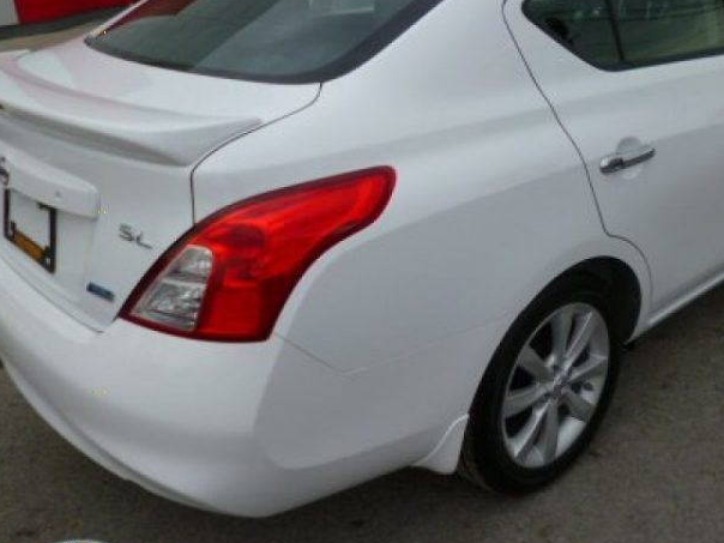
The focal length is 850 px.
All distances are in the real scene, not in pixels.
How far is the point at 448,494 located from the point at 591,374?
55 centimetres

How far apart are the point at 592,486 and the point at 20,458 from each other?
1761 millimetres

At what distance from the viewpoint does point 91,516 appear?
2504 mm

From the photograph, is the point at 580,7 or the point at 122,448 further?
the point at 580,7

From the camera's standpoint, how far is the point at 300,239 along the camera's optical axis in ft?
5.60

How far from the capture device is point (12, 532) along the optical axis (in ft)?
8.09

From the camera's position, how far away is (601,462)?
2.57m

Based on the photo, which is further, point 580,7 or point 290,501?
point 580,7

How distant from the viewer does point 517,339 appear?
6.93 feet

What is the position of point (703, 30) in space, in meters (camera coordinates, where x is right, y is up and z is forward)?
(1.11, 0.78, 2.64)

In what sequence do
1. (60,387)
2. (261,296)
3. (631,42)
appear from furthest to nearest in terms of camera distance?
(631,42) > (60,387) > (261,296)

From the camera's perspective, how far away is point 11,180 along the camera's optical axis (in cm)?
219

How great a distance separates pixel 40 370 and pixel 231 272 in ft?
2.21

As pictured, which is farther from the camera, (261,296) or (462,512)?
(462,512)

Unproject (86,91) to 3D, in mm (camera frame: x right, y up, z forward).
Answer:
(-673, 443, 2113)

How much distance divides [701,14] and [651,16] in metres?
0.28

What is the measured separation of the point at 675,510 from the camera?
2344 millimetres

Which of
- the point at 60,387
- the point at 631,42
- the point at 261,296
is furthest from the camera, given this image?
the point at 631,42

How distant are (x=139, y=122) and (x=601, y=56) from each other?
1272 millimetres

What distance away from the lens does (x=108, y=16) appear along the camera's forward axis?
35.6 feet

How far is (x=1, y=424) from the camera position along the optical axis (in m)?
2.95

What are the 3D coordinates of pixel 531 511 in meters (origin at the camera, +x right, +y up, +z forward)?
(0.48, -0.67, 2.40)

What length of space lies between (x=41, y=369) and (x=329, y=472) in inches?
28.8
